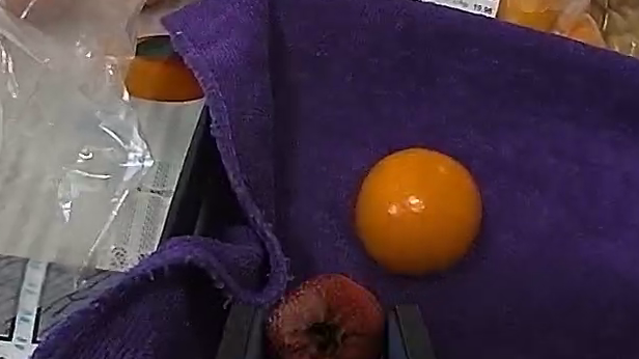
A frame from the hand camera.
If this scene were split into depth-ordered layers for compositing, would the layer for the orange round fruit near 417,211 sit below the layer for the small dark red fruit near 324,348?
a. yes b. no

a.

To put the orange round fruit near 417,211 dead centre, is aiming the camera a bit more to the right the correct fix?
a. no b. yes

b.

